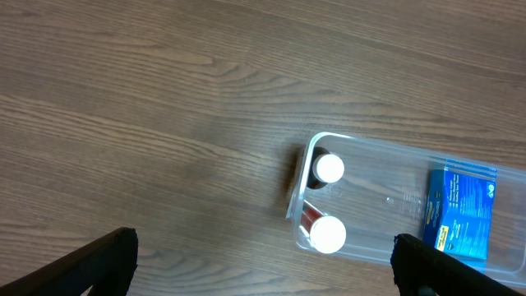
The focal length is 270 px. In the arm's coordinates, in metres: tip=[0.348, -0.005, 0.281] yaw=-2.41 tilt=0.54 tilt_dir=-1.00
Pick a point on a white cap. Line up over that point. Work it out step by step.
White cap: pixel (327, 228)
Going straight down, the gripper lands at: (244, 188)
Offset right in the image ≈ 0.074 m
Offset up in the image ≈ -0.029 m
Image right, in the arm's axes = (cos(yaw), sin(yaw)) = (cos(-2.41), sin(-2.41)) = (-0.744, -0.668)
Image up, in the arm's axes = (-sin(yaw), cos(yaw)) = (0.668, -0.744)
Move = offset right · image right + offset up · image up = 0.074 · (-0.744, -0.668) + (-0.029) · (0.668, -0.744) = (-0.074, -0.028) m
Goal = tip + move = (0.348, -0.005) + (-0.074, -0.028) = (0.274, -0.033) m
Length of the move = √((-0.074)² + (-0.028)²) = 0.079 m
Lined up to begin with (within 0.02 m)? 0.079 ≥ 0.02, so no
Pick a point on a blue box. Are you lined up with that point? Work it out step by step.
Blue box: pixel (457, 227)
Going straight down, the gripper lands at: (244, 188)
Offset right in the image ≈ 0.291 m
Offset up in the image ≈ -0.052 m
Image right, in the arm's axes = (cos(yaw), sin(yaw)) = (cos(-2.41), sin(-2.41)) = (-0.744, -0.668)
Image up, in the arm's axes = (-sin(yaw), cos(yaw)) = (0.668, -0.744)
Move = offset right · image right + offset up · image up = 0.291 · (-0.744, -0.668) + (-0.052) · (0.668, -0.744) = (-0.251, -0.156) m
Goal = tip + move = (0.348, -0.005) + (-0.251, -0.156) = (0.097, -0.161) m
Length of the move = √((-0.251)² + (-0.156)²) = 0.296 m
Lined up (within 0.02 m)? 0.296 ≥ 0.02, so no
